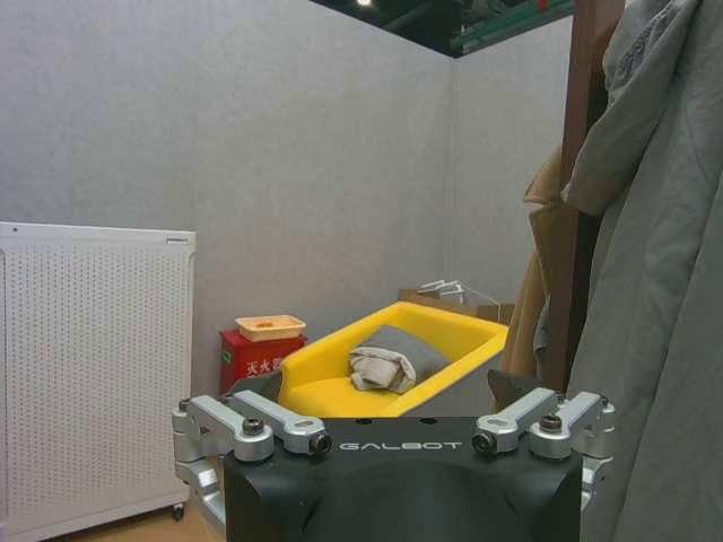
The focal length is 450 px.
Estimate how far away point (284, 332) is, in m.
2.043
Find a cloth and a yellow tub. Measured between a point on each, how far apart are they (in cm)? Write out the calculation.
Cloth: at (392, 360), depth ~ 189.5 cm
Yellow tub: at (318, 388), depth ~ 193.5 cm
Difference across the image ~ 34.7 cm
Depth difference = 193.5 - 189.5 = 4.0 cm
Distance = sqrt(difference across the image**2 + depth difference**2) = sqrt(34.7**2 + 4.0**2) = 34.9 cm
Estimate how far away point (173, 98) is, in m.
1.854
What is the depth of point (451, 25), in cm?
504.1
